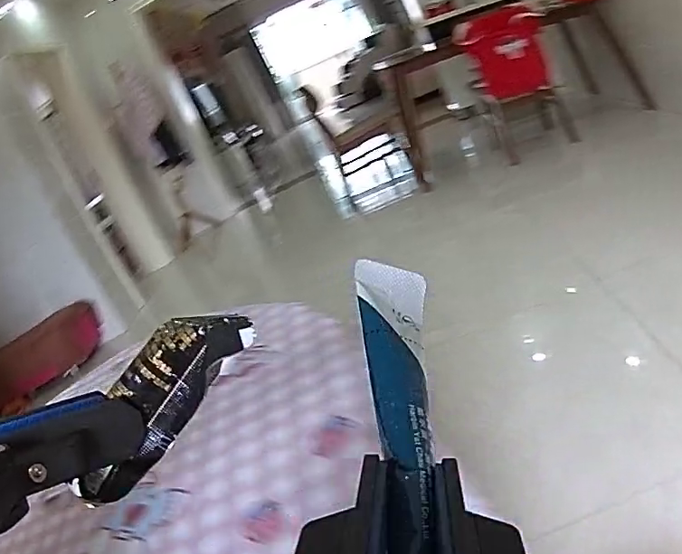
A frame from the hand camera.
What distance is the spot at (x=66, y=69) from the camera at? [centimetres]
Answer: 393.4 centimetres
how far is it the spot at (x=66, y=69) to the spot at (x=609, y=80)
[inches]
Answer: 159.5 inches
